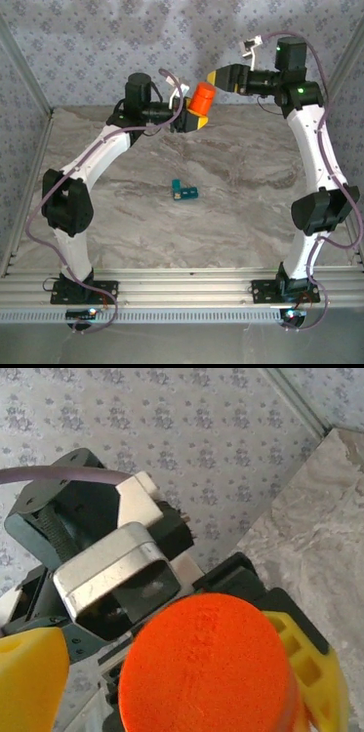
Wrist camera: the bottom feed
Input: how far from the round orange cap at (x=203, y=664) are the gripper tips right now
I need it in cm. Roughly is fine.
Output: 2 cm
